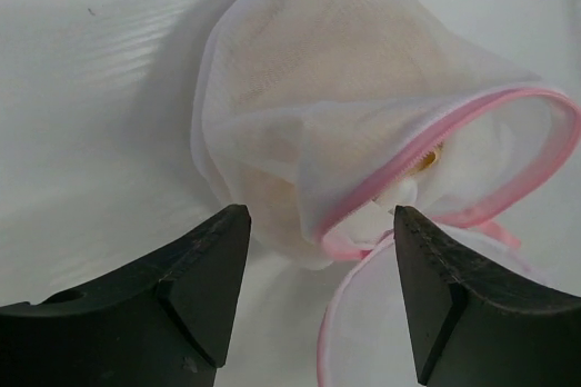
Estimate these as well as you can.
How far left or right should I steer the arm to line up with the laundry bag at pixel (296, 59)? In centimeters, please. Leave out the unit. Use signs: + is right.
-1.7
In the approach direction, what's the distance between the fingertips and the laundry bag at pixel (296, 59)? In centimeters, please. Leave out the unit.
11.7
